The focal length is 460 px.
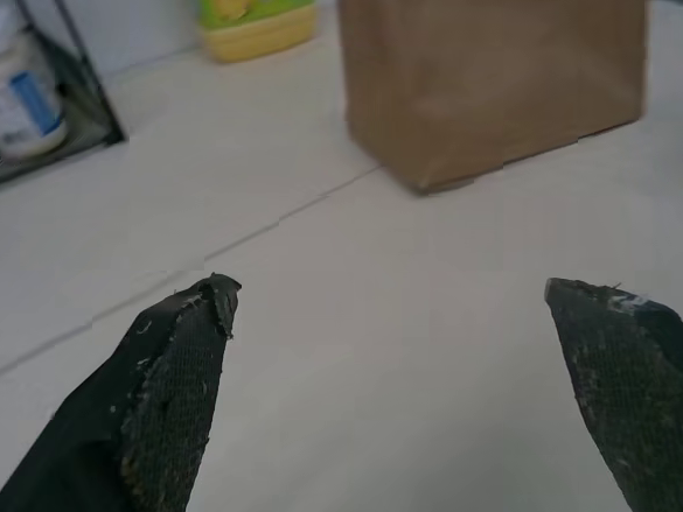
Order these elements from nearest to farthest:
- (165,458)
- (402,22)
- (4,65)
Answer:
(165,458), (402,22), (4,65)

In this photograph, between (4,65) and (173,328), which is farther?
(4,65)

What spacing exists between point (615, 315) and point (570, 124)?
29.6 cm

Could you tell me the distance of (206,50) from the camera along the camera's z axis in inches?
23.48

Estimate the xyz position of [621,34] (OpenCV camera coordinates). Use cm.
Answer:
(19.7, -15.6, 31.3)

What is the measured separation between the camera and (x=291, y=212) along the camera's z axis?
32.5 centimetres

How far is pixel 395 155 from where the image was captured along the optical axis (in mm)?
313

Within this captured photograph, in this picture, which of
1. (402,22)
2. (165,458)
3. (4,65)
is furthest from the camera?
(4,65)

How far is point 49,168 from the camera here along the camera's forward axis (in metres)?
0.415

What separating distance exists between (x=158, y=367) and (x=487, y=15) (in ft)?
0.964

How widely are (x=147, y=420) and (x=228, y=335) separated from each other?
0.128ft

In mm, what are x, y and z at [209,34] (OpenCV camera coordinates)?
(-151, -254, 525)

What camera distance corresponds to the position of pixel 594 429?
0.083 meters

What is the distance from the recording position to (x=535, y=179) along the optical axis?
32.3cm

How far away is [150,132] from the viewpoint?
446mm

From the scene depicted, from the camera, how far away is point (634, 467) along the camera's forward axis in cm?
7.1

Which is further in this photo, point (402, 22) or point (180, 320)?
point (402, 22)

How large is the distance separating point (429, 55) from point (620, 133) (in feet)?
0.611

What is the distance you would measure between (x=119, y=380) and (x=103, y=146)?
43.5 centimetres

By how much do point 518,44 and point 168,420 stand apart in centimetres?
30.7

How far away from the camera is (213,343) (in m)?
0.091

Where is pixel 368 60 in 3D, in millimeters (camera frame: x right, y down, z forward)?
(17, -125, 291)

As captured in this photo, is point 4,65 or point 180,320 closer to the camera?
point 180,320
